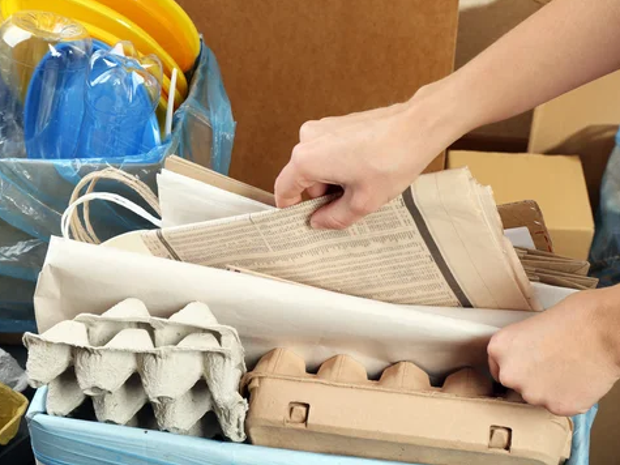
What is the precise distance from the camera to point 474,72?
57 cm

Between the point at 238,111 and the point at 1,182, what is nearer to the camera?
the point at 1,182

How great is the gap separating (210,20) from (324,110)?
0.27 metres

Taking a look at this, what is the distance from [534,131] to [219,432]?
1174 mm

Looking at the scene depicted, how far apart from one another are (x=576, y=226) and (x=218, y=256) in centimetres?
93

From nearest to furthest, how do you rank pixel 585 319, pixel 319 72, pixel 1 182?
pixel 585 319 → pixel 1 182 → pixel 319 72

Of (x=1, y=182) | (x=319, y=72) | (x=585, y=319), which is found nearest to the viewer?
(x=585, y=319)

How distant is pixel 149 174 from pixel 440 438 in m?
0.43

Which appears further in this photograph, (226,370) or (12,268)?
(12,268)

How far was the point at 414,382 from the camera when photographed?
52 centimetres

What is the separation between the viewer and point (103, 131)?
77cm

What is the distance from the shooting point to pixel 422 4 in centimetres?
122

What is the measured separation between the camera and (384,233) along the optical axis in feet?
1.76

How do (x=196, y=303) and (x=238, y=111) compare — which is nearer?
(x=196, y=303)

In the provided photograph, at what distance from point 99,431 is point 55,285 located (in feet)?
0.39

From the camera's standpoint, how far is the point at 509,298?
0.56 m

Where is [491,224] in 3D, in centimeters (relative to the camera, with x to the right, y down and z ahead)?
(13, -1, 51)

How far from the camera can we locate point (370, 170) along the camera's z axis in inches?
20.9

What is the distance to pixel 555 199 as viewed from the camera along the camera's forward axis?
138cm

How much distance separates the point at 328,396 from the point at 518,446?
0.14 metres

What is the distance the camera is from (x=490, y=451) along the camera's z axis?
1.58ft

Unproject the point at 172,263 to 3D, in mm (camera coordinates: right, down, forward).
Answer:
(-104, 23, 537)

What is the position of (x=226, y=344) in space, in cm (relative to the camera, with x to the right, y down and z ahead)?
(-6, 8, 50)
